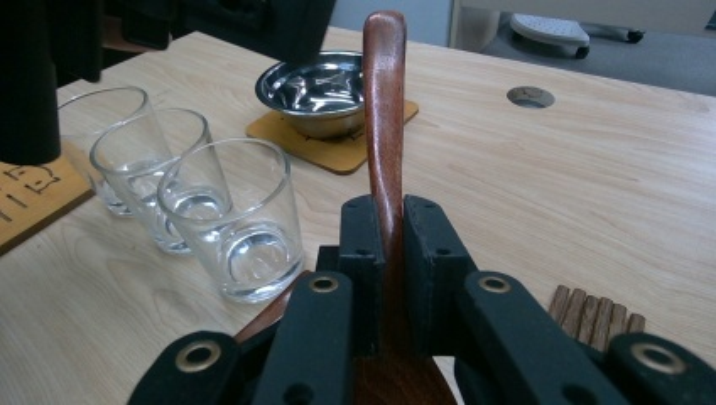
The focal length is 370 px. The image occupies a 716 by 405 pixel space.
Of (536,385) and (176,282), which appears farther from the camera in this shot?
(176,282)

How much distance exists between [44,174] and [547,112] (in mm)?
505

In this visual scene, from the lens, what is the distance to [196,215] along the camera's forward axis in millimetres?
233

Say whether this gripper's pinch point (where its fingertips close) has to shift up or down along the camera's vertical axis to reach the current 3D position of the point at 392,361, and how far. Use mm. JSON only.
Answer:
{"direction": "down", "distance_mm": 32}

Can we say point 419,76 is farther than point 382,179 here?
Yes

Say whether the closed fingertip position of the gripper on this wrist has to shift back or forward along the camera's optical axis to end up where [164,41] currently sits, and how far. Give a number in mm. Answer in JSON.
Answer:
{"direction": "forward", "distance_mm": 41}

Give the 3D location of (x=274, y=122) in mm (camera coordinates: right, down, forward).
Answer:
(-88, -86, 394)

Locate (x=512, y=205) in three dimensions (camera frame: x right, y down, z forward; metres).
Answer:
(0.123, 0.002, 0.290)

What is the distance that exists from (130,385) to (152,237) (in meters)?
0.105

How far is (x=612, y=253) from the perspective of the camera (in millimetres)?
251

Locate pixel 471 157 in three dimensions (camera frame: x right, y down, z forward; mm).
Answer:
(105, -41, 335)

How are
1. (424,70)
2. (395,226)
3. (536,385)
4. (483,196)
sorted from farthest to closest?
(424,70)
(483,196)
(395,226)
(536,385)

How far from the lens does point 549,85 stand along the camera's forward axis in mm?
421

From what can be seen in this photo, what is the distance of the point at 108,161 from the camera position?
25.8 cm

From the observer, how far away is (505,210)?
0.286 meters

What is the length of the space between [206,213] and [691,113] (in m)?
0.459

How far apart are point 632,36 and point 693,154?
2013 mm

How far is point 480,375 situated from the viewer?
0.066 m

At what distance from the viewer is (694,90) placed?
1471 mm

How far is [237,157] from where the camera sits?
236 millimetres

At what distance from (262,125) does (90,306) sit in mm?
223

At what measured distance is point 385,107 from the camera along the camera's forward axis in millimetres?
110

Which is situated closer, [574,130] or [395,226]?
[395,226]

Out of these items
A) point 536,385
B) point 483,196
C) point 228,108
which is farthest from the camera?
point 228,108

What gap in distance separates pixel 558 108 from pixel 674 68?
70.01 inches

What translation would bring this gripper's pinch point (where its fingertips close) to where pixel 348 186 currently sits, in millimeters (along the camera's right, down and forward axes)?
(-16, -20, 206)

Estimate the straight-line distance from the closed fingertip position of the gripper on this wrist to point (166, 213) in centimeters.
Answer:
12.8
